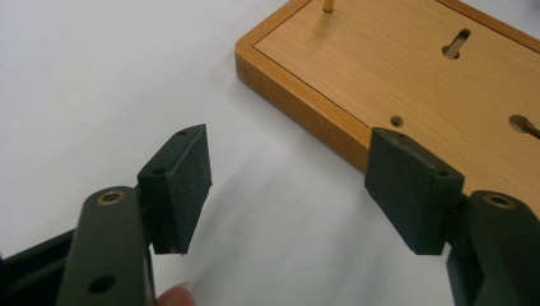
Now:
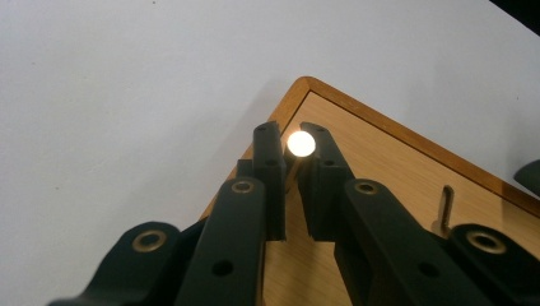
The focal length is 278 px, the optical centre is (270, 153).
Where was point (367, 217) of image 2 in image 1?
on the gripper
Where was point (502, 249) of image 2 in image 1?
on the gripper
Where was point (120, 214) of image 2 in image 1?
[218, 34]
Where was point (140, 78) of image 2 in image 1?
out of view
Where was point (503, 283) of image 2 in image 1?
on the gripper
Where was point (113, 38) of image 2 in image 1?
out of view
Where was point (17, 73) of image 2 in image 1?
out of view
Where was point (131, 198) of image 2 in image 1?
[225, 27]
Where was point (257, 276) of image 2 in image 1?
on the gripper
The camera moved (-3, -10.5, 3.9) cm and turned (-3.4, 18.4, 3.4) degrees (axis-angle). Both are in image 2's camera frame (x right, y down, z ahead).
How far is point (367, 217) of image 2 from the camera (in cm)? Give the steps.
Same point in image 1: it moves with the camera, so can't triangulate
Depth ≈ 6.3 cm
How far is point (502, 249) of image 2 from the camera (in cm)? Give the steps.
Same point in image 1: it moves with the camera, so can't triangulate
Depth ≈ 5.6 cm
